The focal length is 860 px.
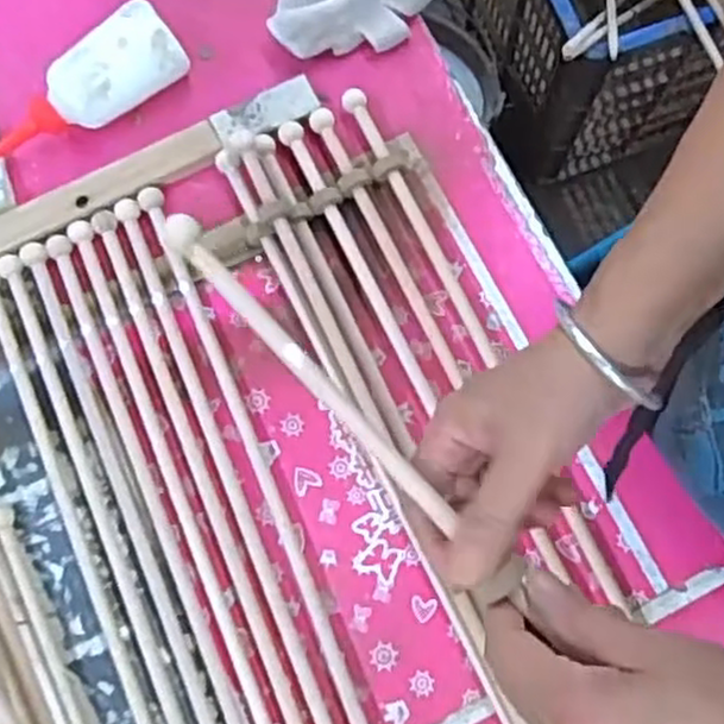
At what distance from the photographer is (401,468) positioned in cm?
39.7

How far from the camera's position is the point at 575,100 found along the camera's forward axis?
3.449 ft

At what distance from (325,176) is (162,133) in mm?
135

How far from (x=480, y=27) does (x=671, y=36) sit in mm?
406

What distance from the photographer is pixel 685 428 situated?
412 mm

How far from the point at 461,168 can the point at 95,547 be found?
15.17 inches

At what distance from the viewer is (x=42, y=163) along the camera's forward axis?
0.673 metres

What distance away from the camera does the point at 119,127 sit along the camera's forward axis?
0.672 metres

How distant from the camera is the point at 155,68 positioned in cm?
62.8

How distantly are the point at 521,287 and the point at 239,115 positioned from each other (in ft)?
0.822

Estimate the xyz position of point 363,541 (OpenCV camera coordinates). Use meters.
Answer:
(0.002, 0.125, 0.613)

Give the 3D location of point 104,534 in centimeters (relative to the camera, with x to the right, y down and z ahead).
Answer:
(-18.1, 12.0, 62.4)

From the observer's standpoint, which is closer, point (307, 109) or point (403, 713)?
point (403, 713)

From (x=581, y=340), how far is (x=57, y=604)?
437 millimetres

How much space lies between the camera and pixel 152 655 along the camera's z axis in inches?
23.95

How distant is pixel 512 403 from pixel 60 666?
1.327 feet

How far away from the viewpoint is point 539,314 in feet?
2.062

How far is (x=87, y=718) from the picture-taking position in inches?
23.70

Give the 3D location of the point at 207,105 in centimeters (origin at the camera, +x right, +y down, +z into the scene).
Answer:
(-12.0, -20.3, 67.2)
